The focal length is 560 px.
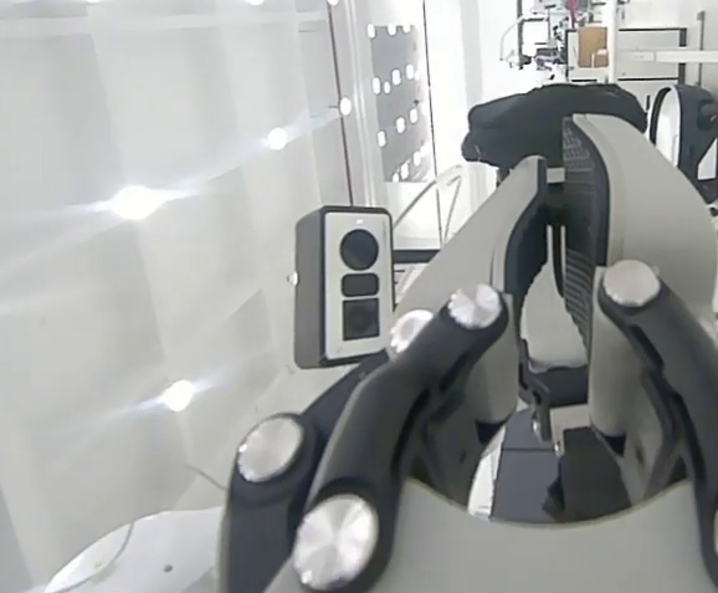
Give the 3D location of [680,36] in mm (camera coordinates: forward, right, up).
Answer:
(2932, 1997, 1628)

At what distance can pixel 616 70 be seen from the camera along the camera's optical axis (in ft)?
7.671

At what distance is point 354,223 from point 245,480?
0.187 meters

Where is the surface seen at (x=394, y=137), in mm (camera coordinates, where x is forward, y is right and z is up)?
(7061, 402, 1991)

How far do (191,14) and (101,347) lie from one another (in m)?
2.830

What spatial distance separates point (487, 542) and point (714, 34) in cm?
326.6

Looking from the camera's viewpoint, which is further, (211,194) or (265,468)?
(211,194)

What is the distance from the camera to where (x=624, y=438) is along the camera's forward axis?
94mm

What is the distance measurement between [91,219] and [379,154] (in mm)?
3207

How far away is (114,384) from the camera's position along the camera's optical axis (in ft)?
17.458

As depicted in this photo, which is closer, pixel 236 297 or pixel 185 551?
pixel 185 551

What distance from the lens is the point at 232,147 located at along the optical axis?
5859mm

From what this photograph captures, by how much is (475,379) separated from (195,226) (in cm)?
576.7

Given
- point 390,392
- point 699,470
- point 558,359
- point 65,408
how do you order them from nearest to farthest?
point 699,470 < point 390,392 < point 558,359 < point 65,408

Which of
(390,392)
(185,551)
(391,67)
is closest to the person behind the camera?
(390,392)

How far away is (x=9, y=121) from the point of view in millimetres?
4499

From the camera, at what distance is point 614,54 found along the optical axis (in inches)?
91.05

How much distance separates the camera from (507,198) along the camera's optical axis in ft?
0.352

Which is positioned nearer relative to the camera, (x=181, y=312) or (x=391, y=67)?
(x=181, y=312)

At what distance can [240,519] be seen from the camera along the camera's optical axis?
0.082 meters

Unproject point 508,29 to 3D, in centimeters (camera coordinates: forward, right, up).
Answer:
(599.7, 164.8, 313.0)

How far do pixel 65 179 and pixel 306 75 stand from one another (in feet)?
8.791

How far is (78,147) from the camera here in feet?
15.864
